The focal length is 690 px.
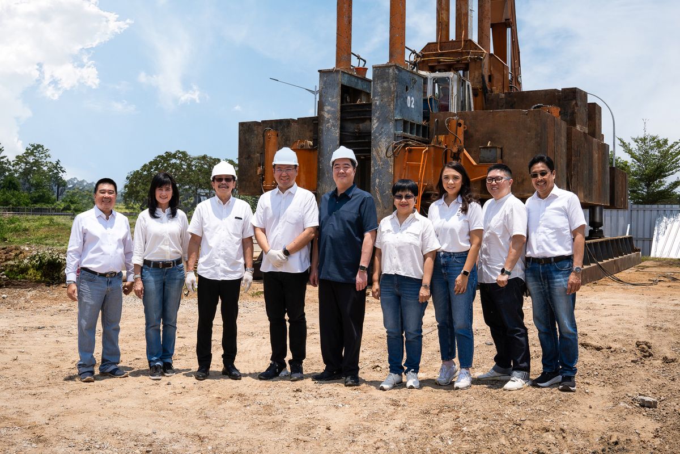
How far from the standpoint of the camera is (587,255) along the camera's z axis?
17.4 metres

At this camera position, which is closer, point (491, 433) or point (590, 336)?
point (491, 433)

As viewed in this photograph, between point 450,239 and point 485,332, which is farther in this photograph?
point 485,332

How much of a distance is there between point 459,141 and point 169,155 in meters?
46.0

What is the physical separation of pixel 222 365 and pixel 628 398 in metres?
4.02

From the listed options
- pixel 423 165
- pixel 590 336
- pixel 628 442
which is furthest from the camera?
pixel 423 165

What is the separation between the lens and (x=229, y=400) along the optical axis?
18.9 ft

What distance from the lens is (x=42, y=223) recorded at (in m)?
41.3

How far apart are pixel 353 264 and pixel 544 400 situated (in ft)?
6.39

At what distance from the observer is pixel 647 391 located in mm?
6066

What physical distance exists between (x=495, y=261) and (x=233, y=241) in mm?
2404

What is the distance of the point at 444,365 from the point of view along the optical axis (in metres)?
6.11

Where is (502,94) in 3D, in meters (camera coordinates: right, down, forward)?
(4.01, -3.27, 16.94)

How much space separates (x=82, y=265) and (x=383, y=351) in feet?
11.5

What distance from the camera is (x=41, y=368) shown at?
7.27 metres

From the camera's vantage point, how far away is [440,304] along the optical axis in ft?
19.5

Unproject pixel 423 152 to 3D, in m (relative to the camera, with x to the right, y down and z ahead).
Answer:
(1.64, -1.46, 13.48)

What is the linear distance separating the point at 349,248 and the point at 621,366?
323 cm

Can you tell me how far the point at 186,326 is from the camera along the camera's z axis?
10.4m

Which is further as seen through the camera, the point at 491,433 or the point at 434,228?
the point at 434,228

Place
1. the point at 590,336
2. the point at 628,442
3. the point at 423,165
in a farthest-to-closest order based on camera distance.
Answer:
1. the point at 423,165
2. the point at 590,336
3. the point at 628,442

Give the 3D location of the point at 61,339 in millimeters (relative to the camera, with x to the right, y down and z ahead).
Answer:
(-3704, 1496, 9125)

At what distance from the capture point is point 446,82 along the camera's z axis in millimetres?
15320
